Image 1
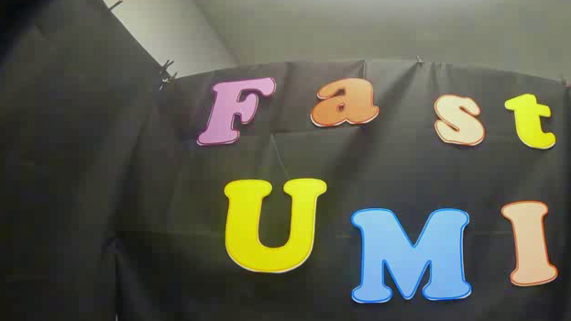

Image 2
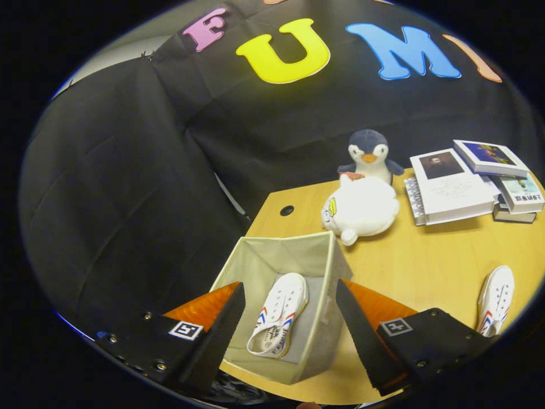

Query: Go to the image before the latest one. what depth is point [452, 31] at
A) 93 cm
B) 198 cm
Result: B
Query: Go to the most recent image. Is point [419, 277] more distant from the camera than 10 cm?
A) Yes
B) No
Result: A
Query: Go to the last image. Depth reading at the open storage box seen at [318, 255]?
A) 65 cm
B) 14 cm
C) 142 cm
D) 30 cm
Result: D
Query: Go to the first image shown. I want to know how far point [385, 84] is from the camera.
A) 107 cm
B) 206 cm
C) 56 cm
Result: A
